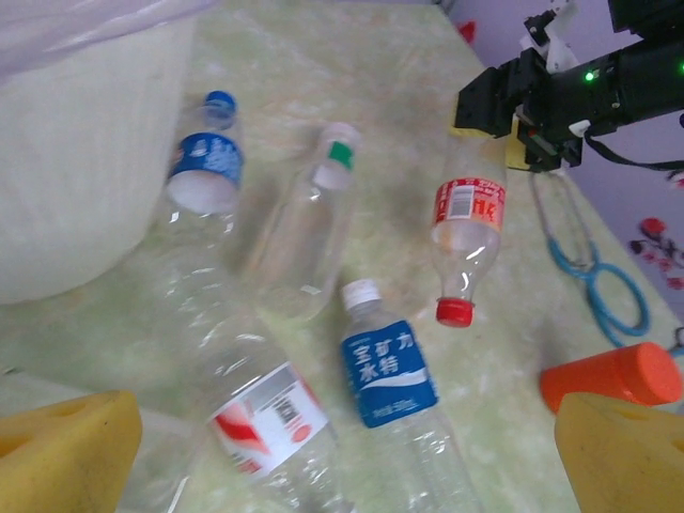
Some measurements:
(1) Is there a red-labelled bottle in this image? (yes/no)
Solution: yes
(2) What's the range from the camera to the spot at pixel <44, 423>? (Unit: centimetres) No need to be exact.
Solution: 7
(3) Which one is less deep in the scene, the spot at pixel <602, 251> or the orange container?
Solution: orange container
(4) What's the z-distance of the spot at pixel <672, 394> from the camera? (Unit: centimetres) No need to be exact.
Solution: 34
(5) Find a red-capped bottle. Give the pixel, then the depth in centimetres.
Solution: <466, 226>, 36 cm
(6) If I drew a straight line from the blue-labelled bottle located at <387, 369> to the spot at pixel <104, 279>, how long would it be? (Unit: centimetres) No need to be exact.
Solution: 22
